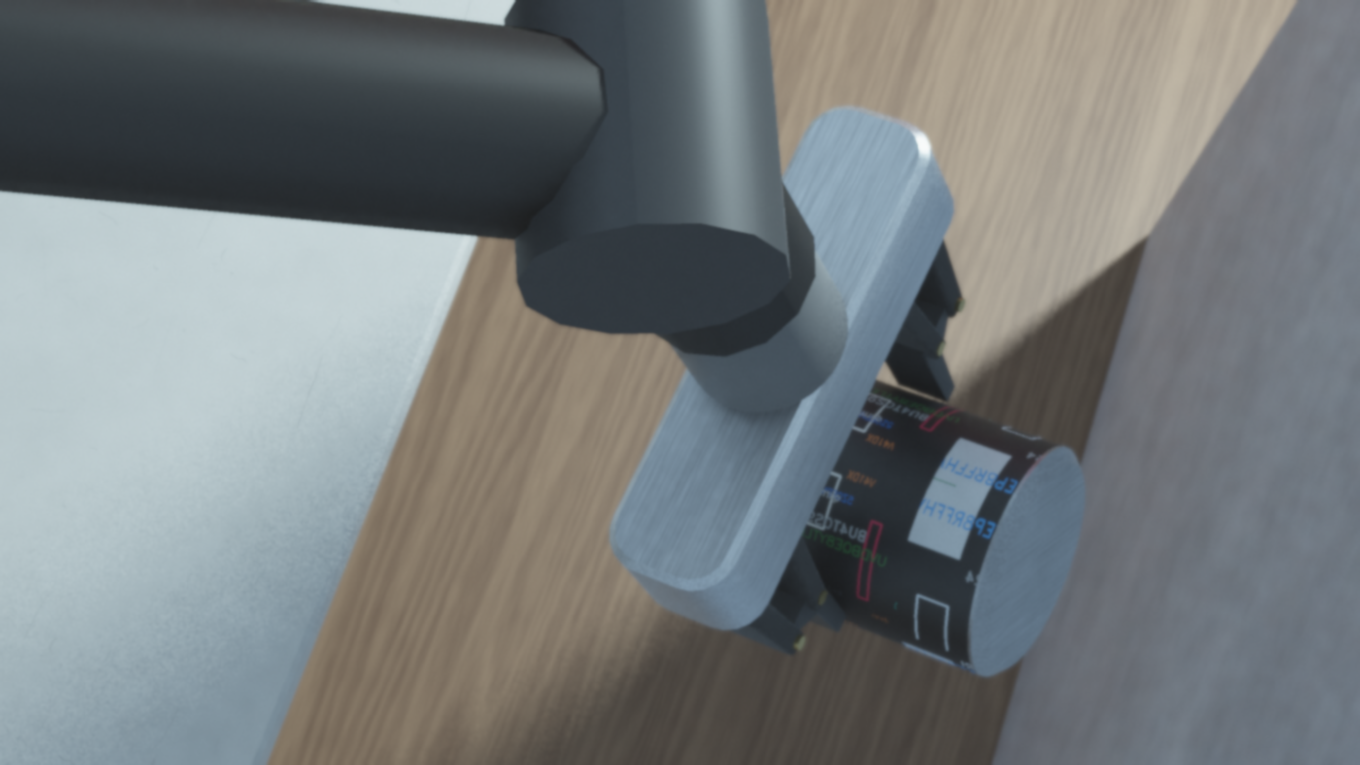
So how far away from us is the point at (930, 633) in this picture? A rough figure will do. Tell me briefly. Estimated at 0.9 m.
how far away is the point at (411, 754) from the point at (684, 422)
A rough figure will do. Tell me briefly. approx 0.9 m
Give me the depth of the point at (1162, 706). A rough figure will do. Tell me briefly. The point at (1162, 706) sits about 1.3 m away.
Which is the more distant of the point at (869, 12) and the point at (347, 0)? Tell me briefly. The point at (869, 12) is the farther one.
